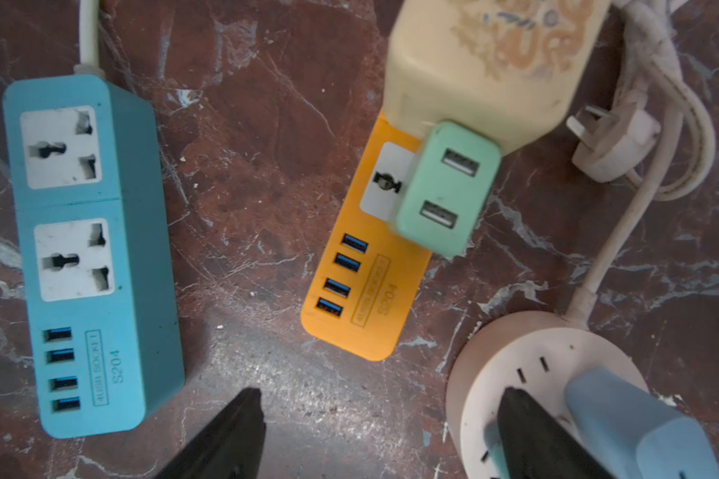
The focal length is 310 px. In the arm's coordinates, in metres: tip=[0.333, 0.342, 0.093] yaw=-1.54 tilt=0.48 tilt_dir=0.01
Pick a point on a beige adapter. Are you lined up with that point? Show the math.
Beige adapter: at (498, 23)
Going straight down, the gripper lands at: (382, 341)
Error right in the picture ≈ 0.032 m
Error up in the picture ≈ 0.105 m
Picture right, in the arm's axes = (cos(yaw), sin(yaw)) = (cos(-1.54), sin(-1.54)) = (0.031, -1.000)
Picture up, in the arm's axes = (-sin(yaw), cos(yaw)) = (1.000, 0.031)
Move = error right · picture right + error up · picture up = 0.032 · (0.031, -1.000) + 0.105 · (1.000, 0.031) = (0.106, -0.029) m
Target = tip + move = (0.333, 0.342) + (0.106, -0.029) = (0.439, 0.313) m
Length of the move = √(0.106² + (-0.029)²) = 0.110 m
Lined up (within 0.02 m)? 0.110 ≥ 0.02, so no
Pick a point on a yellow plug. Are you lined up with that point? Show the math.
Yellow plug: at (371, 268)
Going straight down, the gripper lands at: (382, 341)
Error right in the picture ≈ -0.006 m
Error up in the picture ≈ 0.033 m
Picture right, in the arm's axes = (cos(yaw), sin(yaw)) = (cos(-1.54), sin(-1.54)) = (0.031, -1.000)
Picture up, in the arm's axes = (-sin(yaw), cos(yaw)) = (1.000, 0.031)
Move = error right · picture right + error up · picture up = -0.006 · (0.031, -1.000) + 0.033 · (1.000, 0.031) = (0.033, 0.007) m
Target = tip + move = (0.333, 0.342) + (0.033, 0.007) = (0.366, 0.349) m
Length of the move = √(0.033² + 0.007²) = 0.034 m
Lined up (within 0.02 m)? 0.034 ≥ 0.02, so no
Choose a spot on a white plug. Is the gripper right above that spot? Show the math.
White plug: at (616, 135)
Going straight down, the gripper lands at: (382, 341)
Error right in the picture ≈ 0.115 m
Error up in the picture ≈ 0.095 m
Picture right, in the arm's axes = (cos(yaw), sin(yaw)) = (cos(-1.54), sin(-1.54)) = (0.031, -1.000)
Picture up, in the arm's axes = (-sin(yaw), cos(yaw)) = (1.000, 0.031)
Move = error right · picture right + error up · picture up = 0.115 · (0.031, -1.000) + 0.095 · (1.000, 0.031) = (0.099, -0.112) m
Target = tip + move = (0.333, 0.342) + (0.099, -0.112) = (0.432, 0.230) m
Length of the move = √(0.099² + (-0.112)²) = 0.149 m
Lined up (within 0.02 m)? 0.149 ≥ 0.02, so no
